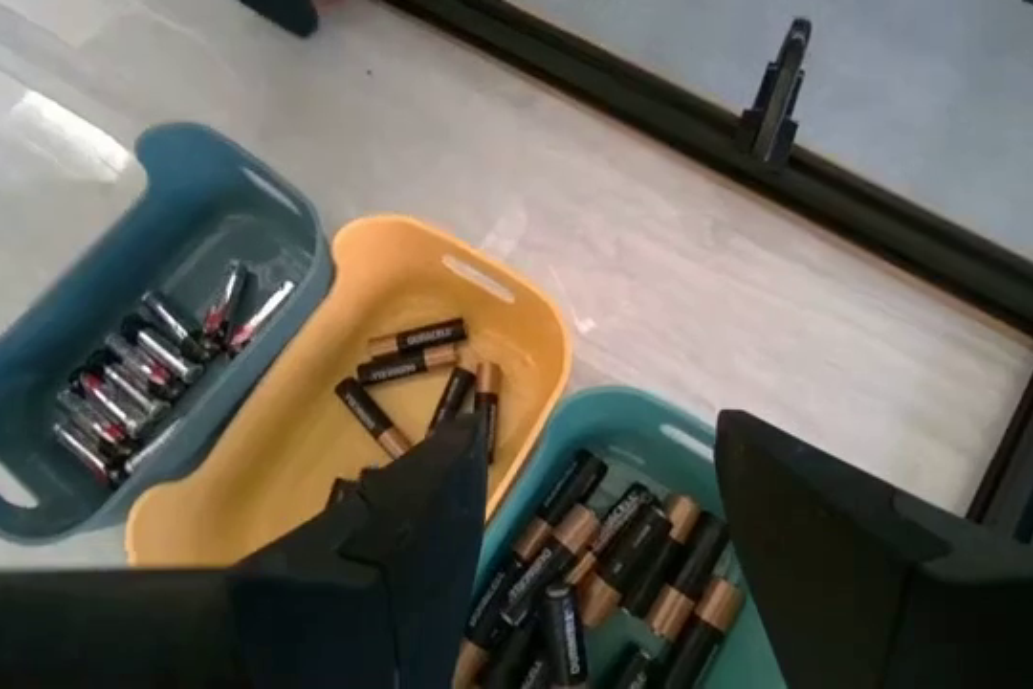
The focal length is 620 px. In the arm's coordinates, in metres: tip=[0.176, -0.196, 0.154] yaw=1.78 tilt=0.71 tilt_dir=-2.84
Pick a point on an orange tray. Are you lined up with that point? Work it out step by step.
Orange tray: pixel (414, 374)
Going straight down, the gripper lands at: (602, 512)
Error right in the image ≈ -0.079 m
Error up in the image ≈ 0.059 m
Image right, in the arm's axes = (cos(yaw), sin(yaw)) = (cos(1.78), sin(1.78)) = (-0.208, 0.978)
Image up, in the arm's axes = (-sin(yaw), cos(yaw)) = (-0.978, -0.208)
Move = error right · image right + error up · image up = -0.079 · (-0.208, 0.978) + 0.059 · (-0.978, -0.208) = (-0.041, -0.090) m
Target = tip + move = (0.176, -0.196) + (-0.041, -0.090) = (0.135, -0.286) m
Distance to move = √((-0.041)² + (-0.090)²) = 0.099 m
Lined up (within 0.02 m)? 0.099 ≥ 0.02, so no
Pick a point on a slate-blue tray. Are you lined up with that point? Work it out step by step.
Slate-blue tray: pixel (146, 374)
Going straight down, the gripper lands at: (602, 512)
Error right in the image ≈ -0.199 m
Error up in the image ≈ 0.059 m
Image right, in the arm's axes = (cos(yaw), sin(yaw)) = (cos(1.78), sin(1.78)) = (-0.208, 0.978)
Image up, in the arm's axes = (-sin(yaw), cos(yaw)) = (-0.978, -0.208)
Move = error right · image right + error up · image up = -0.199 · (-0.208, 0.978) + 0.059 · (-0.978, -0.208) = (-0.016, -0.207) m
Target = tip + move = (0.176, -0.196) + (-0.016, -0.207) = (0.160, -0.403) m
Distance to move = √((-0.016)² + (-0.207)²) = 0.208 m
Lined up (within 0.02 m)? 0.208 ≥ 0.02, so no
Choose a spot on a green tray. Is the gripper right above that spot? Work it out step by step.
Green tray: pixel (603, 555)
Going straight down, the gripper lands at: (602, 512)
Error right in the image ≈ 0.001 m
Error up in the image ≈ -0.016 m
Image right, in the arm's axes = (cos(yaw), sin(yaw)) = (cos(1.78), sin(1.78)) = (-0.208, 0.978)
Image up, in the arm's axes = (-sin(yaw), cos(yaw)) = (-0.978, -0.208)
Move = error right · image right + error up · image up = 0.001 · (-0.208, 0.978) + (-0.016) · (-0.978, -0.208) = (0.015, 0.004) m
Target = tip + move = (0.176, -0.196) + (0.015, 0.004) = (0.191, -0.192) m
Distance to move = √(0.015² + 0.004²) = 0.016 m
Lined up (within 0.02 m)? 0.016 < 0.02, so yes
